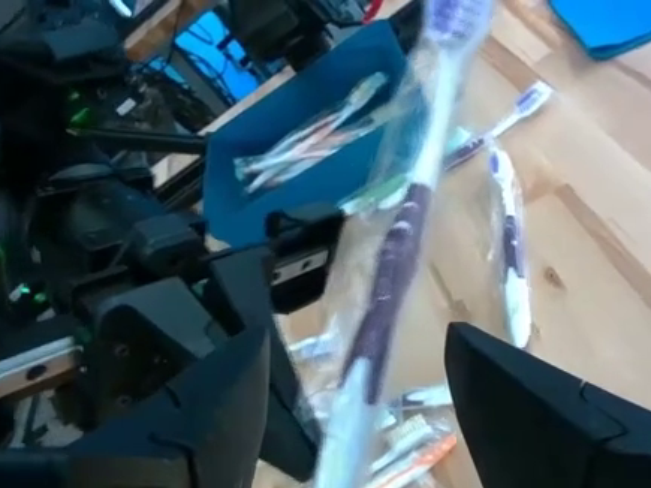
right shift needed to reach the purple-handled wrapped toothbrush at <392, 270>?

yes

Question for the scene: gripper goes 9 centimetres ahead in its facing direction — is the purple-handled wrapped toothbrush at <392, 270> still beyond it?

no

